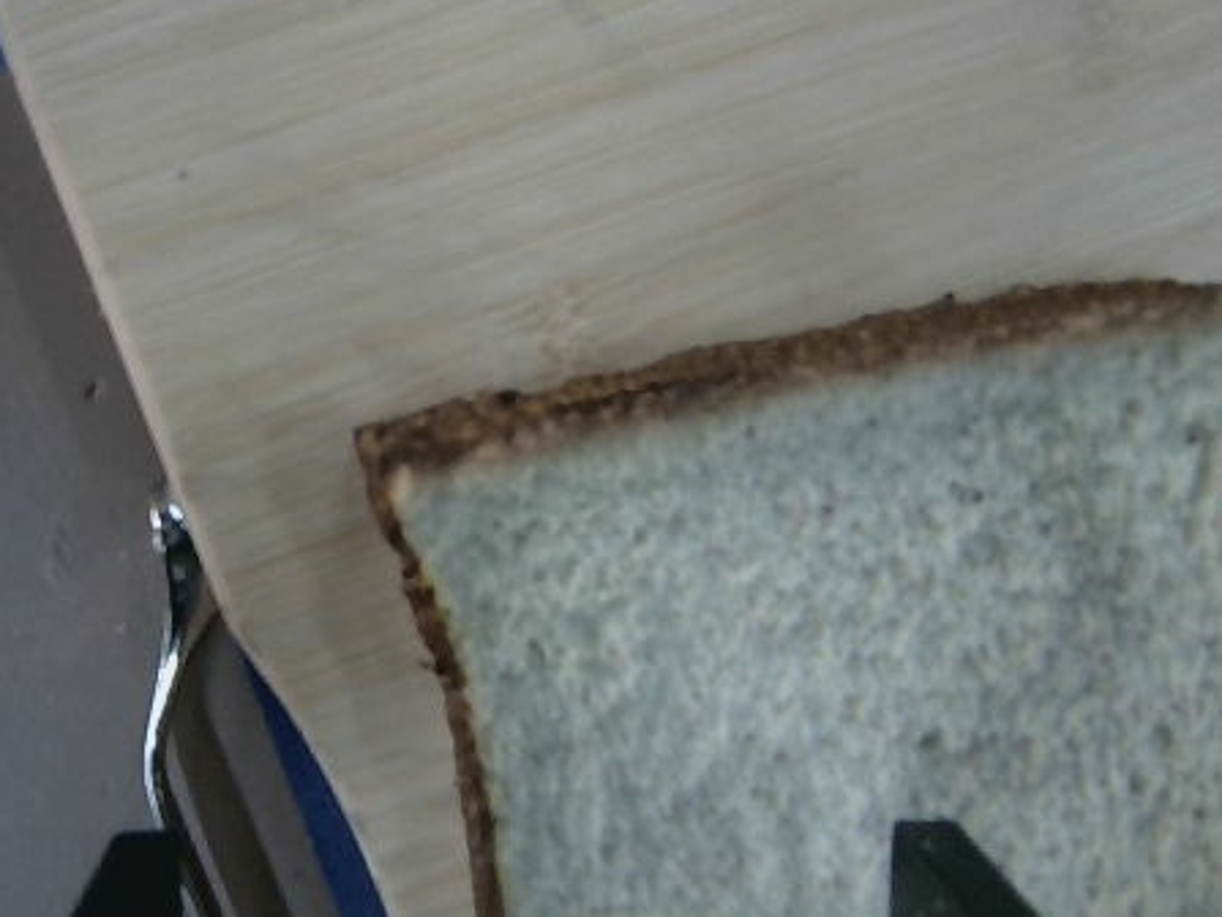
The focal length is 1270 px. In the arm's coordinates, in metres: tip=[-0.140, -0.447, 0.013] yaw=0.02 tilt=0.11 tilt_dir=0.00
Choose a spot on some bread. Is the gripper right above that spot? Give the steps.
Bread: at (765, 601)
Where the gripper would land: (527, 860)
Gap right in the picture ≈ 0.027 m
Gap up in the picture ≈ 0.035 m
Picture right, in the arm's axes = (cos(yaw), sin(yaw)) = (cos(0.02), sin(0.02)) = (1.000, 0.020)
Picture up, in the arm's axes = (-sin(yaw), cos(yaw)) = (-0.020, 1.000)
Move = gap right × picture right + gap up × picture up = 0.027 × (1.000, 0.020) + 0.035 × (-0.020, 1.000) = (0.026, 0.036) m
Goal = tip + move = (-0.140, -0.447) + (0.026, 0.036) = (-0.114, -0.411) m
Distance to move = √(0.026² + 0.036²) = 0.044 m
Lined up (within 0.02 m)? 0.044 ≥ 0.02, so no
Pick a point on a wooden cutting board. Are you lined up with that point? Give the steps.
Wooden cutting board: at (650, 55)
Where the gripper would land: (527, 860)
Gap right in the picture ≈ 0.016 m
Gap up in the picture ≈ 0.099 m
Picture right, in the arm's axes = (cos(yaw), sin(yaw)) = (cos(0.02), sin(0.02)) = (1.000, 0.020)
Picture up, in the arm's axes = (-sin(yaw), cos(yaw)) = (-0.020, 1.000)
Move = gap right × picture right + gap up × picture up = 0.016 × (1.000, 0.020) + 0.099 × (-0.020, 1.000) = (0.014, 0.099) m
Goal = tip + move = (-0.140, -0.447) + (0.014, 0.099) = (-0.126, -0.348) m
Distance to move = √(0.014² + 0.099²) = 0.100 m
Lined up (within 0.02 m)? 0.100 ≥ 0.02, so no
